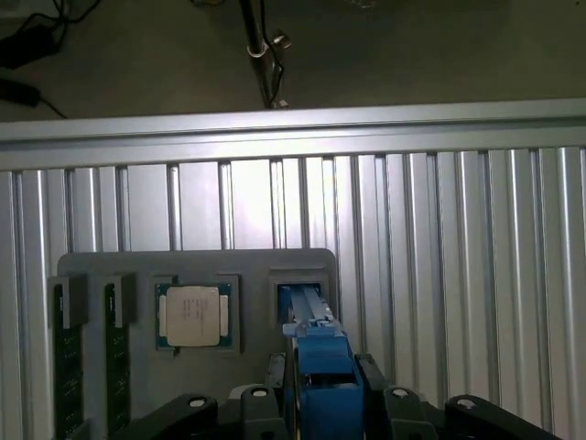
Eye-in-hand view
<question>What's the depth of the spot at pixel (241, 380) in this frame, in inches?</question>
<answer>10.2 inches</answer>
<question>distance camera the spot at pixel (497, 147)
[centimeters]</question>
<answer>27.4 centimeters</answer>
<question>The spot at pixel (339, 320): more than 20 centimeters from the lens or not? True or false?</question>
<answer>true</answer>
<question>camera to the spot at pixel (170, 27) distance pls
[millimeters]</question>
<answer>1118 millimeters</answer>
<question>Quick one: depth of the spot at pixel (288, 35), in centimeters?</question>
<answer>108.5 centimeters</answer>
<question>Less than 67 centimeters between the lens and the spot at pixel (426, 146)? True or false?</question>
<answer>true</answer>
